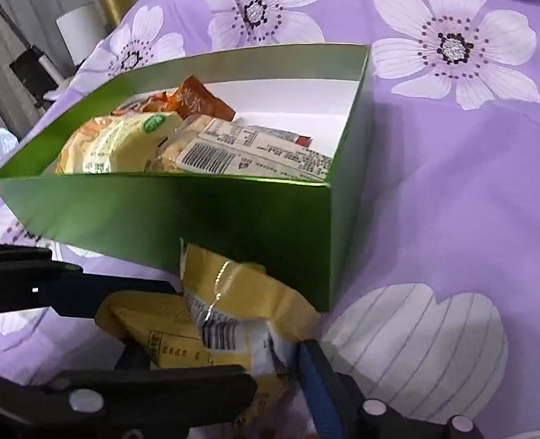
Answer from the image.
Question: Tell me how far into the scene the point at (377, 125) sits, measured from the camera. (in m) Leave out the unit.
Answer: 0.262

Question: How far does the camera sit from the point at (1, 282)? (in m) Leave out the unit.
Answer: 0.083

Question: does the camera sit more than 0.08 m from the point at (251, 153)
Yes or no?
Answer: Yes

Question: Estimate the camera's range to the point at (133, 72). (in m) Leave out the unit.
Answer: 0.311

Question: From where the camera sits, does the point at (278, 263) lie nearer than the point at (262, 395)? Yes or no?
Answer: No

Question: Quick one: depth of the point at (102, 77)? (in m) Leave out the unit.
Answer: 0.546

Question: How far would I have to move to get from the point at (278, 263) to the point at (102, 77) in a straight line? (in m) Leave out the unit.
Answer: 0.632

